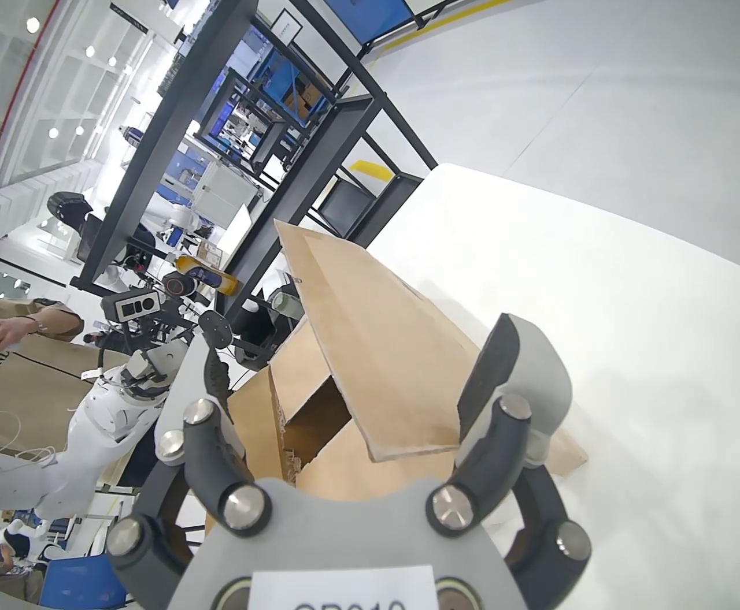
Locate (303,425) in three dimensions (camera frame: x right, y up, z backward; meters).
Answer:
(-0.070, -0.152, -0.347)

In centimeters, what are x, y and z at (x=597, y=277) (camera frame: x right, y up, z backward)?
(26.6, 2.9, -29.8)

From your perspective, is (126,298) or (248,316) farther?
(248,316)

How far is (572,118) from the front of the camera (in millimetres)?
1083

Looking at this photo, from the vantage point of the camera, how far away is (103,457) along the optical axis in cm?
44.1

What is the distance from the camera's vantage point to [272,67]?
8.073ft

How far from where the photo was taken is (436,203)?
560 millimetres

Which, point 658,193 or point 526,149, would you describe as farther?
point 526,149

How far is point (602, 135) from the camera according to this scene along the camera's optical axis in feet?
3.184

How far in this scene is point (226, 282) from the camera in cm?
82.7

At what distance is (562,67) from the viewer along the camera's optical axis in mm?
1220

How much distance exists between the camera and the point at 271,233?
765 millimetres

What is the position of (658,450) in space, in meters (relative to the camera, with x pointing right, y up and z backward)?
(0.252, -0.123, -0.213)

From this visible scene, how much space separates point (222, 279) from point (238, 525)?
87.2 cm

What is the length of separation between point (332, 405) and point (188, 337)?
0.227 metres

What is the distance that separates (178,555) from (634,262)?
412mm

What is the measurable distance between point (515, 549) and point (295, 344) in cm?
36.4

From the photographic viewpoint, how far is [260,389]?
391 millimetres

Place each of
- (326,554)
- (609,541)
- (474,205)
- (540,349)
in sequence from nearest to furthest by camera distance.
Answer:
(326,554)
(540,349)
(609,541)
(474,205)

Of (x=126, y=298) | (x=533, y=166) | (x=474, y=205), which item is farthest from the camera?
(x=533, y=166)

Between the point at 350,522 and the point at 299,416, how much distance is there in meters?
0.307

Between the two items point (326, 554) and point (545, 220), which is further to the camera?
point (545, 220)

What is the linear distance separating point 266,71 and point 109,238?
276.2cm
